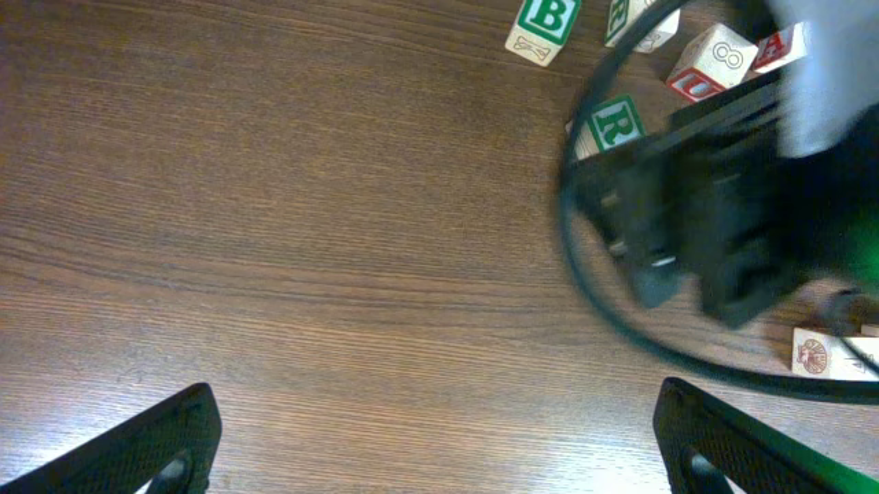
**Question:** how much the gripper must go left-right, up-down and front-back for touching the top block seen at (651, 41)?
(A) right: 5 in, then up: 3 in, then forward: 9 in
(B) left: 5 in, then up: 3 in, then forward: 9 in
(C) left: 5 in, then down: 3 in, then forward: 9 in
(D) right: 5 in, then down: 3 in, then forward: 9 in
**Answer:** (A)

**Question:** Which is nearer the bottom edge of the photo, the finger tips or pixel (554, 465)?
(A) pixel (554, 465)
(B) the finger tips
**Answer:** (A)

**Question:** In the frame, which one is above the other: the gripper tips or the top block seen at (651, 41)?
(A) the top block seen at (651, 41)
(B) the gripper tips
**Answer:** (A)

